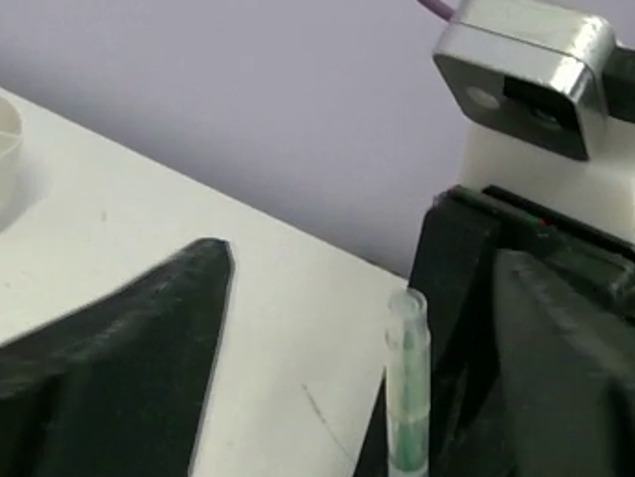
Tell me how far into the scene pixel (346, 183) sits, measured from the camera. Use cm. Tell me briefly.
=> Along the camera's viewing axis, pixel (346, 183) is 83.4 cm out.
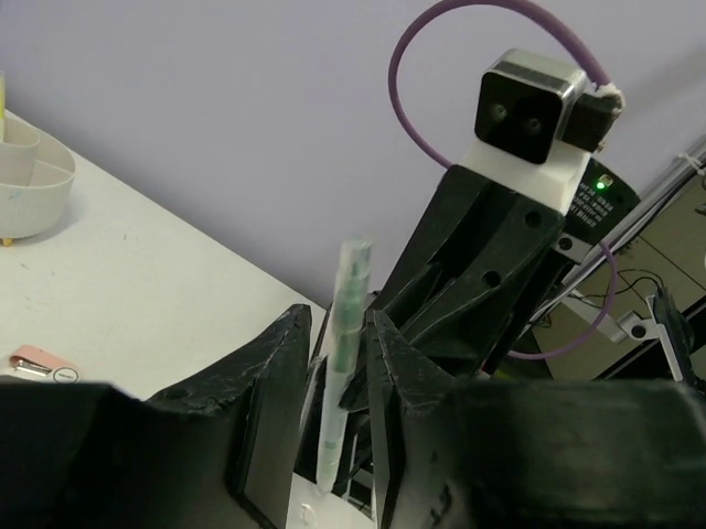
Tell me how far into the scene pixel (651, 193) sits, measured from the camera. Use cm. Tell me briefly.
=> Along the camera's viewing axis, pixel (651, 193) is 66.5 cm out.
